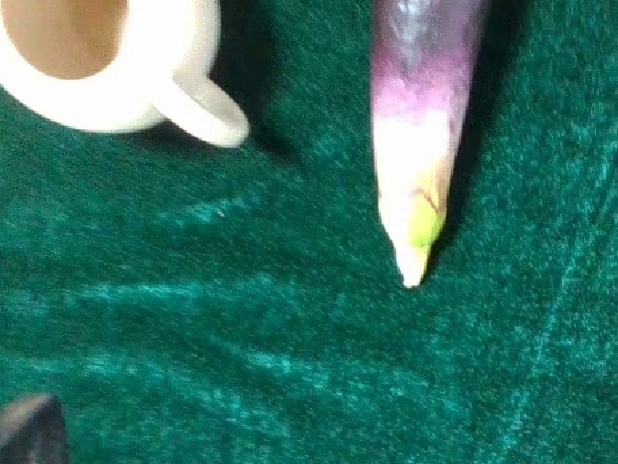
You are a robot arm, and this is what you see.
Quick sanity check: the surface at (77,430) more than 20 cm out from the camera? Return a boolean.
true
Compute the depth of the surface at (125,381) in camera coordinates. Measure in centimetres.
37.9 cm
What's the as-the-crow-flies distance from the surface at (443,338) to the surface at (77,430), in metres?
0.173 m
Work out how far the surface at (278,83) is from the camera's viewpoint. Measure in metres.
0.342 m
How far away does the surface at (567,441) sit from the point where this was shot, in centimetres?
35.6 cm
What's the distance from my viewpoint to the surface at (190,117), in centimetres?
29.3 cm
